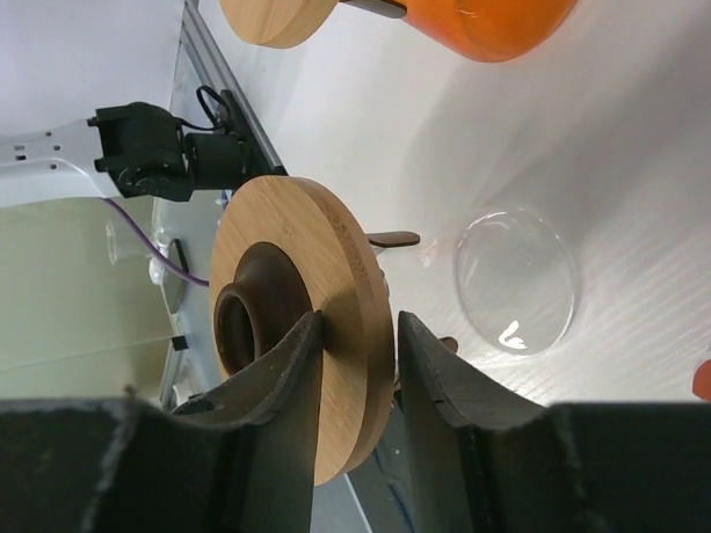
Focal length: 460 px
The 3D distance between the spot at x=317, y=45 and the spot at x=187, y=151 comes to 181 mm.
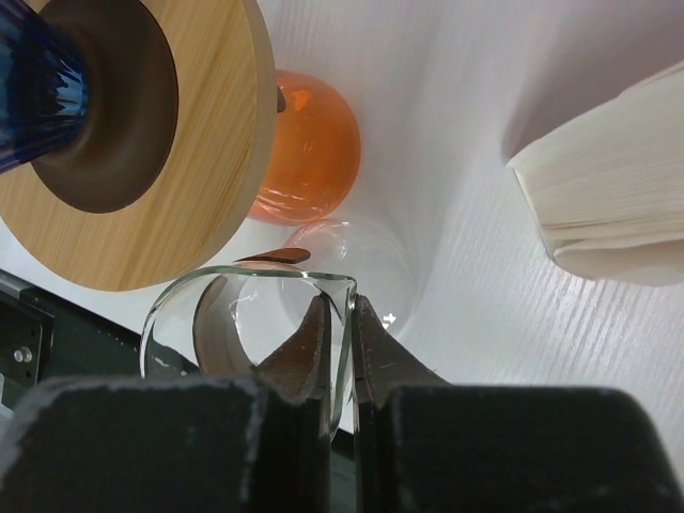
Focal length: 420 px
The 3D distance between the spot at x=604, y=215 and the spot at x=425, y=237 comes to 99 mm.
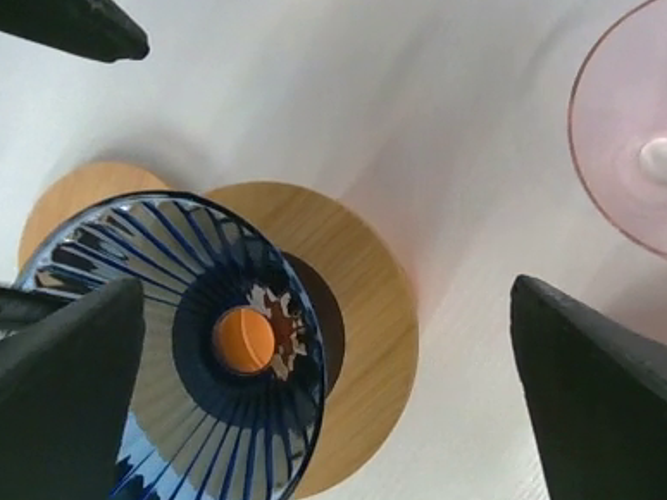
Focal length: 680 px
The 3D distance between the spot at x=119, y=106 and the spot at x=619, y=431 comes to 400 mm.
